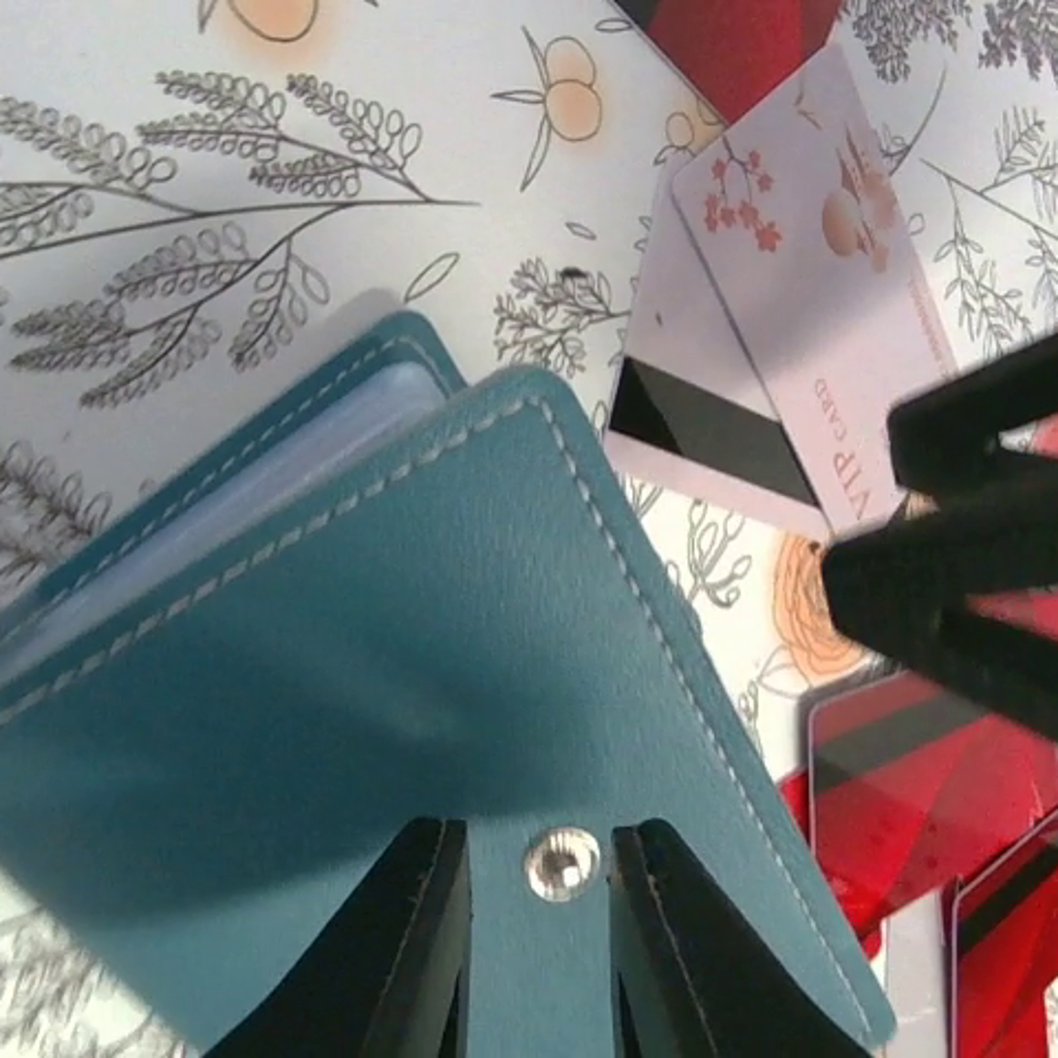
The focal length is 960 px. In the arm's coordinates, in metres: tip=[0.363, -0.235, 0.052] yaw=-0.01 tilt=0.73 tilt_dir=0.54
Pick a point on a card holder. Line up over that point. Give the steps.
Card holder: at (422, 651)
Spot straight below the gripper: (518, 856)
Error right in the picture ≈ -0.010 m
Error up in the picture ≈ 0.023 m
Picture right, in the arm's axes = (cos(yaw), sin(yaw)) = (cos(-0.01), sin(-0.01)) = (1.000, -0.010)
Picture up, in the arm's axes = (-sin(yaw), cos(yaw)) = (0.010, 1.000)
Move = error right × picture right + error up × picture up = -0.010 × (1.000, -0.010) + 0.023 × (0.010, 1.000) = (-0.010, 0.023) m
Goal = tip + move = (0.363, -0.235) + (-0.010, 0.023) = (0.353, -0.212) m
Distance to move = √((-0.010)² + 0.023²) = 0.025 m
Lined up before moving (within 0.02 m)? 0.025 ≥ 0.02, so no
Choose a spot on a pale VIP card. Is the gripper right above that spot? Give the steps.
Pale VIP card: at (785, 199)
Spot straight below the gripper: (518, 856)
Error right in the picture ≈ 0.086 m
Error up in the picture ≈ 0.086 m
Picture right, in the arm's axes = (cos(yaw), sin(yaw)) = (cos(-0.01), sin(-0.01)) = (1.000, -0.010)
Picture up, in the arm's axes = (-sin(yaw), cos(yaw)) = (0.010, 1.000)
Move = error right × picture right + error up × picture up = 0.086 × (1.000, -0.010) + 0.086 × (0.010, 1.000) = (0.087, 0.085) m
Goal = tip + move = (0.363, -0.235) + (0.087, 0.085) = (0.450, -0.150) m
Distance to move = √(0.087² + 0.085²) = 0.122 m
Lined up (within 0.02 m)? 0.122 ≥ 0.02, so no
